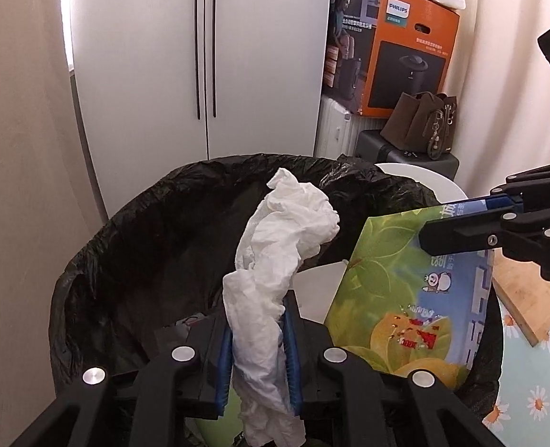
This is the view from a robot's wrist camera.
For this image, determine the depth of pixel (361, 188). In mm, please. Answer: The depth is 208 mm.
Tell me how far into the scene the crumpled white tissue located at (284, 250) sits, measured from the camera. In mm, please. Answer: Depth: 120 mm.
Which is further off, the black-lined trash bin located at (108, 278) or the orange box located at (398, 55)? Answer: The orange box is more distant.
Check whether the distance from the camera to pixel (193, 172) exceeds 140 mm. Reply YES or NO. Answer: YES.
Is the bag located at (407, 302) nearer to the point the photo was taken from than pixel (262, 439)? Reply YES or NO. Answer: NO.
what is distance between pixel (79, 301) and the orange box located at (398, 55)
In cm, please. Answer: My estimate is 111.9 cm.
